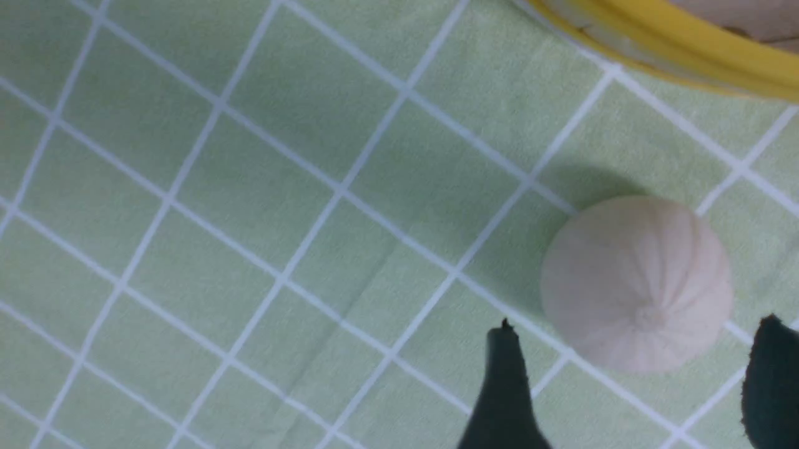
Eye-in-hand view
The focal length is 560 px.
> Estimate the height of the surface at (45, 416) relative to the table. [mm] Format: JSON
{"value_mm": 0}
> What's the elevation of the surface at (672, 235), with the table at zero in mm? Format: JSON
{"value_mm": 30}
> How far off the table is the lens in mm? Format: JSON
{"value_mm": 180}
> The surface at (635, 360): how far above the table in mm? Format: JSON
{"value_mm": 33}
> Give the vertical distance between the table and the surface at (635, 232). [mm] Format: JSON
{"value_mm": 30}
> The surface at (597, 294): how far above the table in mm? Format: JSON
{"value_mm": 33}
